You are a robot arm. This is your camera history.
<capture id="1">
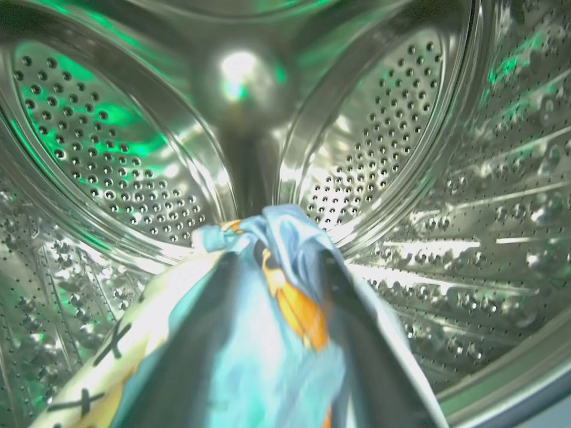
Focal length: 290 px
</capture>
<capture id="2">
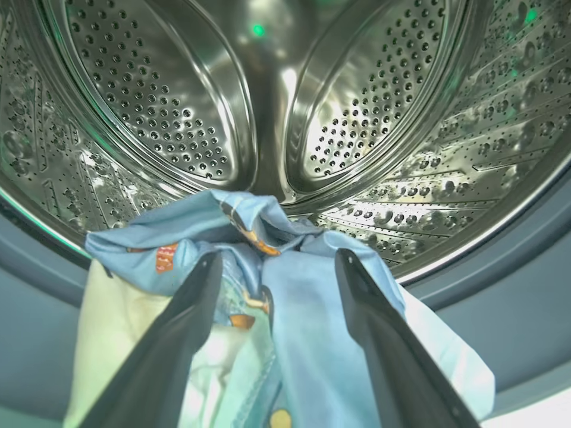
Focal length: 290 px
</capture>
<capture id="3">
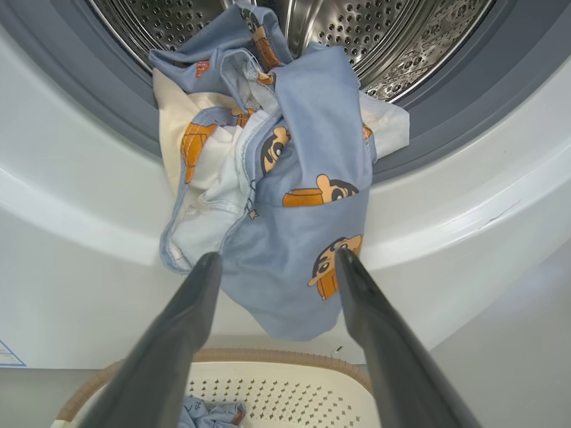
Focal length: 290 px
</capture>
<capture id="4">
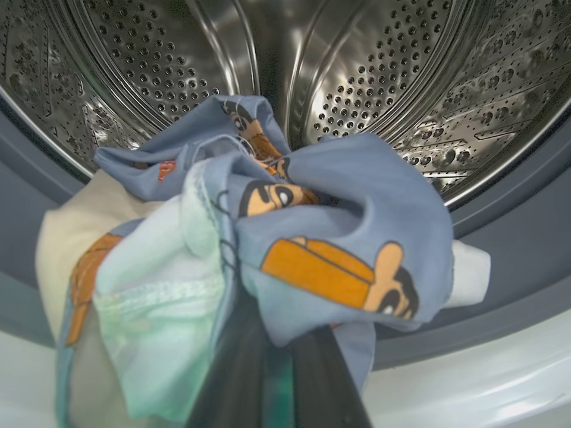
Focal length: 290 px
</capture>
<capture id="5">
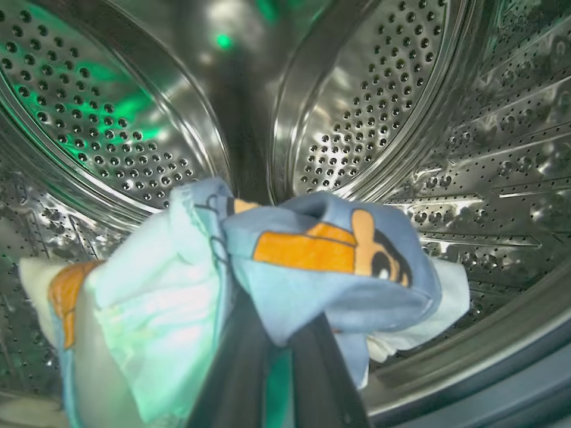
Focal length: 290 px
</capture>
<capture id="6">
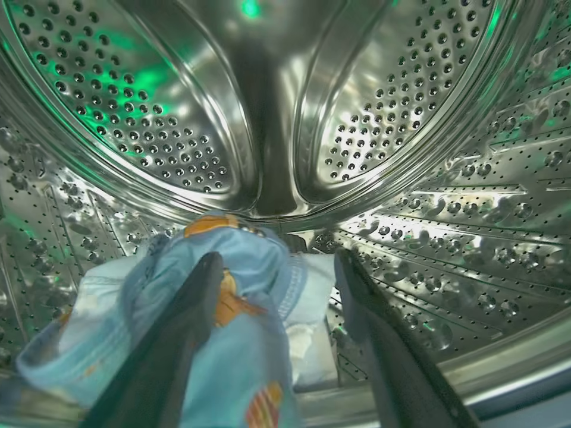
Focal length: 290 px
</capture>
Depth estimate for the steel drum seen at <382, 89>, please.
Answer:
The image puts the steel drum seen at <382, 89> at a depth of 11.8 inches.
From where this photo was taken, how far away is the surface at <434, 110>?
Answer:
The camera depth at the surface at <434, 110> is 12.2 inches.
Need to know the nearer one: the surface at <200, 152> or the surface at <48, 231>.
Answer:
Measured from the camera, the closer of the surface at <200, 152> and the surface at <48, 231> is the surface at <48, 231>.
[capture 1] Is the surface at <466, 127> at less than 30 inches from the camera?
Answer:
yes
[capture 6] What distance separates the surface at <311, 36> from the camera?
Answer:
The camera is separated from the surface at <311, 36> by 9.7 inches.
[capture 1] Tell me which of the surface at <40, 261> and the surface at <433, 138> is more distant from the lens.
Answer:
Between the surface at <40, 261> and the surface at <433, 138>, the one lying at greater depth is the surface at <433, 138>.
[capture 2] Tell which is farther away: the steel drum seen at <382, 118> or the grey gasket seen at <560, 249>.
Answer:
Measured from the camera, the farther of the steel drum seen at <382, 118> and the grey gasket seen at <560, 249> is the steel drum.
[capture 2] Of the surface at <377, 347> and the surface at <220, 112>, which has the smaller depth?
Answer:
For the surface at <377, 347> versus the surface at <220, 112>, closer to the camera is the surface at <377, 347>.
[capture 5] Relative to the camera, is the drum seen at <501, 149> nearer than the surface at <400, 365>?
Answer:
no
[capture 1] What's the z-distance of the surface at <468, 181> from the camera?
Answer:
The distance from the camera to the surface at <468, 181> is 11.9 inches.
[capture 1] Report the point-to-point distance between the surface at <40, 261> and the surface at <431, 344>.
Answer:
The surface at <431, 344> lies at a distance from the surface at <40, 261> of about 14.5 inches.
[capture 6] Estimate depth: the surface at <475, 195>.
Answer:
The camera sees the surface at <475, 195> at a depth of 10.9 inches.
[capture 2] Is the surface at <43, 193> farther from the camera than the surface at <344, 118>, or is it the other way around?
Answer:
Between the surface at <43, 193> and the surface at <344, 118>, the object deeper in the scene is the surface at <344, 118>.
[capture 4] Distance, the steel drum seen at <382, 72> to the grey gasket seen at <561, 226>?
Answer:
Measured in 3D, the distance from the steel drum seen at <382, 72> to the grey gasket seen at <561, 226> is 12.2 inches.
